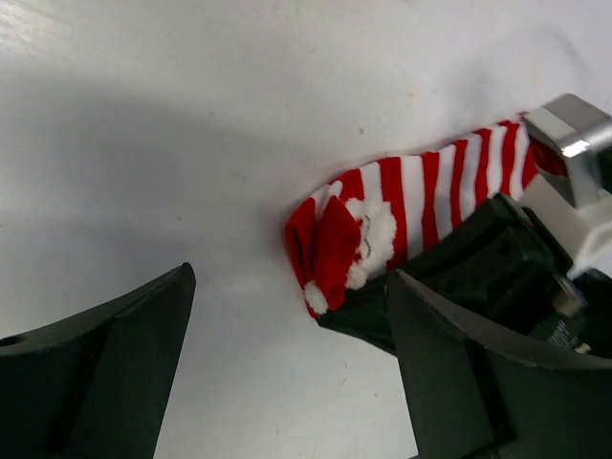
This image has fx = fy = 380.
### How much distance lies between the spot at pixel (240, 119) and the spot at pixel (294, 115), point to point (mm)?
about 29 millimeters

### How much distance lies between the spot at pixel (303, 223) and the spot at pixel (380, 244), point to point (mm)?
about 62 millimeters

### How much distance lies between the spot at pixel (225, 426) and the spot at pixel (267, 207), point to point (mm)?
about 138 millimeters

### The spot at pixel (225, 426) vs the spot at pixel (267, 207): is the first one nearer the camera?
no

### From where this photo was taken, how far away is the spot at pixel (303, 223) (mm)?
about 201 millimeters

### How far away does the spot at pixel (380, 244) sit from the point where this was shot (mm)?
about 237 millimeters

